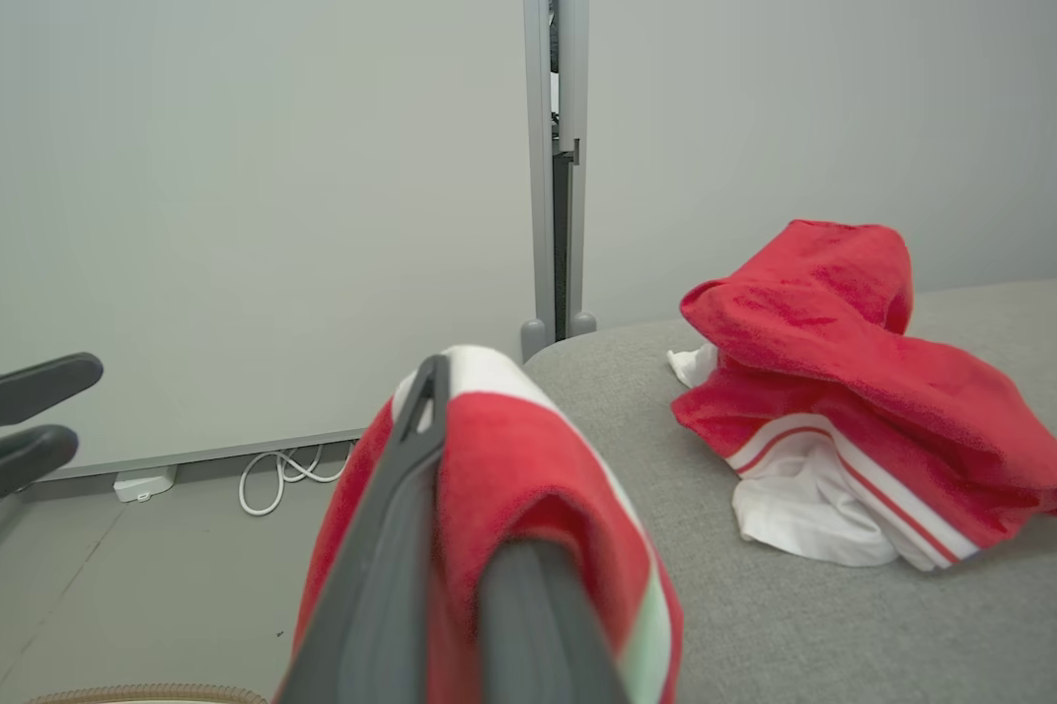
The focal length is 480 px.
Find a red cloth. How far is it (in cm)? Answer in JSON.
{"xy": [956, 463], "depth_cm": 20.1}
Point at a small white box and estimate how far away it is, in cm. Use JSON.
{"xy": [140, 483], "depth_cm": 84.8}
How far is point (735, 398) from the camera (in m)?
0.27
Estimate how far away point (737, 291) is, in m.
0.25
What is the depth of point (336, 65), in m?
0.58
